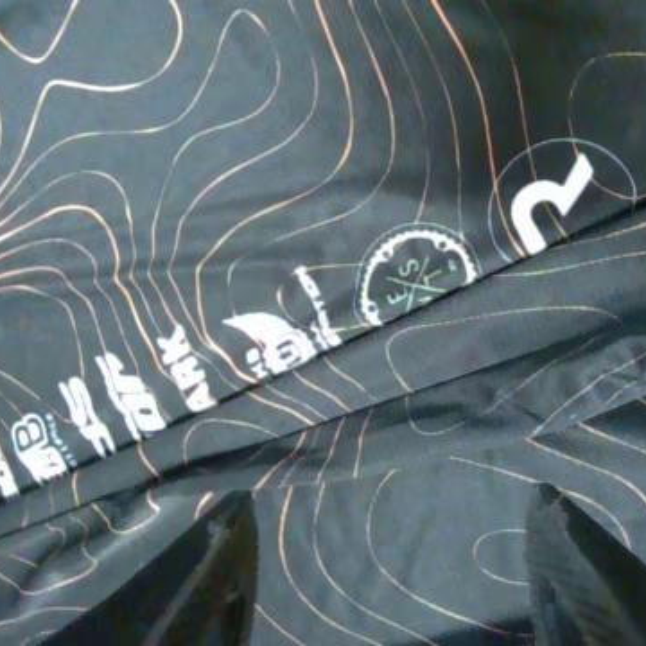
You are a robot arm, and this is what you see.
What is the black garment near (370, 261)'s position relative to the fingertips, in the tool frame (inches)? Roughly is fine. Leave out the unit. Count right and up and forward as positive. [+0, +0, +5]
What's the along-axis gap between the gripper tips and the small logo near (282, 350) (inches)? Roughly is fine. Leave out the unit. 5
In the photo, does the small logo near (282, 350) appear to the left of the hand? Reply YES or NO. YES
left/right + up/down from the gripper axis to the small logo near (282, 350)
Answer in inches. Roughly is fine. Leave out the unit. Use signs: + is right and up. [-2, -1]
